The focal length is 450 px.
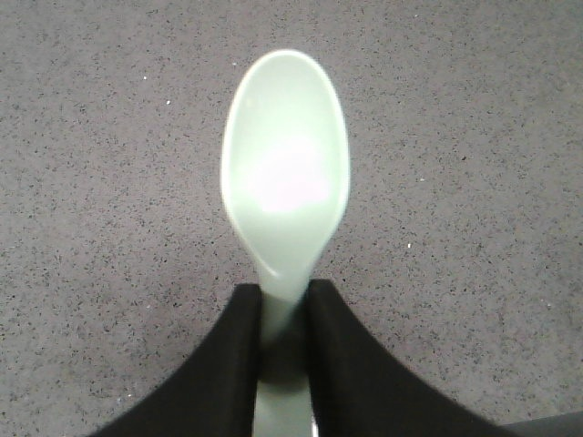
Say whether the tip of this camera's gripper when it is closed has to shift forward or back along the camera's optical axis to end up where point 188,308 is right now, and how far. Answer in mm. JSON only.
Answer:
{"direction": "forward", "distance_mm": 260}

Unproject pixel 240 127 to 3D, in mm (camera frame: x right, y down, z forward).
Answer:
(-10, -18, 112)

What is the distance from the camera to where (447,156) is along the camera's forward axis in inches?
18.25

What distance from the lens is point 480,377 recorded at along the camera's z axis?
38.2cm

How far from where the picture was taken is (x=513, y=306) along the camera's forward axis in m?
0.408

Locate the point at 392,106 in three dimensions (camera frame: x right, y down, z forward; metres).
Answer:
(0.117, -0.098, 0.481)

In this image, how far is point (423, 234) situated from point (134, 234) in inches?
10.44

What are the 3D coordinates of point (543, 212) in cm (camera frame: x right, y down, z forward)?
(25.6, 1.3, 44.7)

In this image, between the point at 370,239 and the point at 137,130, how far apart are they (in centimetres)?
24.8

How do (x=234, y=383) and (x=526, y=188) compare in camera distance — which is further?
(x=526, y=188)

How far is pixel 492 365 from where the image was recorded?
38.6 cm

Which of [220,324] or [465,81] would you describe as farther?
[465,81]

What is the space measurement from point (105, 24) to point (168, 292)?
0.302m

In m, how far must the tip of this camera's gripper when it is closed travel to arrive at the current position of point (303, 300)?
0.010

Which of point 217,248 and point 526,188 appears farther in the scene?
point 526,188

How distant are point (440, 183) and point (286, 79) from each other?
0.372 m

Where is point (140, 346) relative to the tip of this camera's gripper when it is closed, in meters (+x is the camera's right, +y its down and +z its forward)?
(-0.114, 0.089, 0.245)

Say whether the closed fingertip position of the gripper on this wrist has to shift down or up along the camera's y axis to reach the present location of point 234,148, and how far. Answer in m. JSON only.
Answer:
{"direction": "up", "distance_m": 0.043}

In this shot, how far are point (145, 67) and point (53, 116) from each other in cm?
10.2

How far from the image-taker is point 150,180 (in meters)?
0.422

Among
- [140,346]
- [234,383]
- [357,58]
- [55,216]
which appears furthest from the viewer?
[357,58]

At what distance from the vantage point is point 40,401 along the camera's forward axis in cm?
34.4

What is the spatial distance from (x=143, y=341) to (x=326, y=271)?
16.4cm

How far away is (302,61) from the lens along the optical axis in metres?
0.113

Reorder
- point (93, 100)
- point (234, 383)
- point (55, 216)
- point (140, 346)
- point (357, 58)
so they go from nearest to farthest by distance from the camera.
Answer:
1. point (234, 383)
2. point (140, 346)
3. point (55, 216)
4. point (93, 100)
5. point (357, 58)

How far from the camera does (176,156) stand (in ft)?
1.426

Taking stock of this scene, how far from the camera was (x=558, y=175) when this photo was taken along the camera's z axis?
46.6 cm
